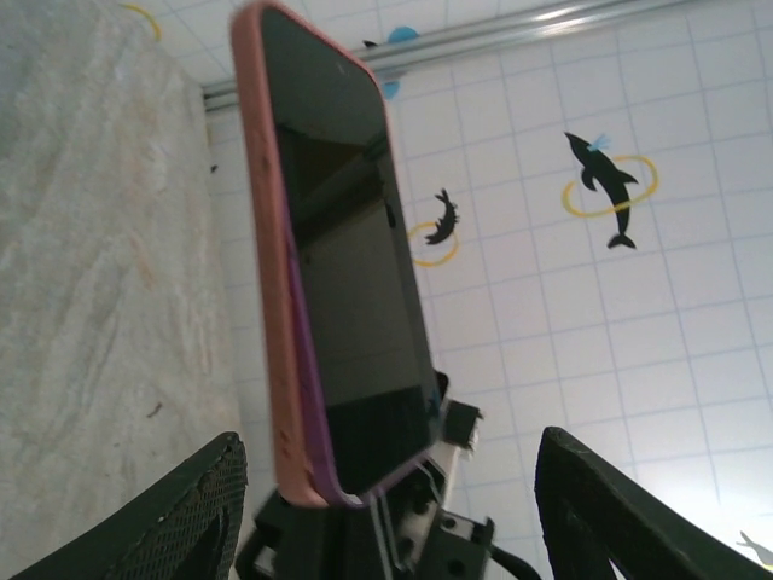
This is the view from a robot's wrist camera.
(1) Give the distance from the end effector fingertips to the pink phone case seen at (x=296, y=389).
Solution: 1.5 in
